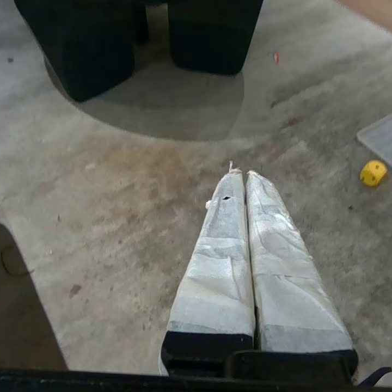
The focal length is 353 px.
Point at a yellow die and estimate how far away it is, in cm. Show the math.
Location: (372, 172)
Edge pixels: (364, 183), (381, 162)
Size in pixels = √((381 - 364)² + (183 - 162)²) = 27 px
Physical size ≈ 7.0 cm
Depth = focal length × physical size / size in pixels = 353 × 7.0 / 27 = 91.5 cm
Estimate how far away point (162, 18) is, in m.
1.41
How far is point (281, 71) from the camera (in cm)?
123.2
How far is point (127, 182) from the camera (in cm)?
92.1
